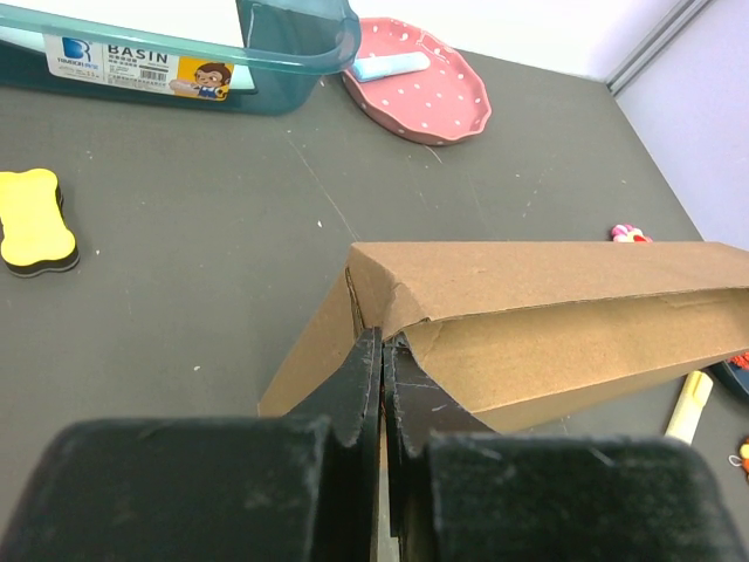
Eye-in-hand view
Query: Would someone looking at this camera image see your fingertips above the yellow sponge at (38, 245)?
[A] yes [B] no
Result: [B] no
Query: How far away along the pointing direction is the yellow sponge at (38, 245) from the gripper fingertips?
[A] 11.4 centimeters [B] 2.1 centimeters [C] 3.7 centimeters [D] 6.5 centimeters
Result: [A] 11.4 centimeters
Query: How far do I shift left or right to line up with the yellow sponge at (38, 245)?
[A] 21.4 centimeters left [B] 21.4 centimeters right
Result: [A] 21.4 centimeters left
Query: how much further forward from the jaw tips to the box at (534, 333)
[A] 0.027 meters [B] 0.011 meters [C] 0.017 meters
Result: [A] 0.027 meters
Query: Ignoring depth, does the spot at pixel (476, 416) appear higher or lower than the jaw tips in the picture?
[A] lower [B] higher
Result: [A] lower
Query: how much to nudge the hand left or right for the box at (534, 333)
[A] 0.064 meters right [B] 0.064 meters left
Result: [A] 0.064 meters right
